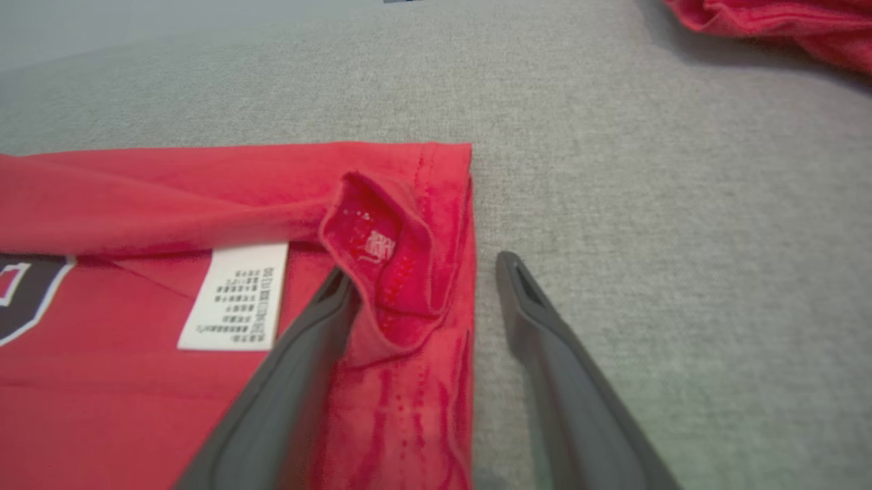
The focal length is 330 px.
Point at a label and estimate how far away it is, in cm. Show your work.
Location: (231, 322)
Opposite edges: (226, 349), (239, 247)
Size in pixels = √((239 - 226)² + (349 - 247)²) = 103 px
True size ≈ 3.1 cm
Distance from the camera = focal length · true size / size in pixels = 330 · 3.1 / 103 = 9.9 cm
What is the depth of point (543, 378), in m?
0.069
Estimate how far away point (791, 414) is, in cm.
7.1
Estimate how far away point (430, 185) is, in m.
0.113
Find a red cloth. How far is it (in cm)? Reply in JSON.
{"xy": [116, 400], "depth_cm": 8.6}
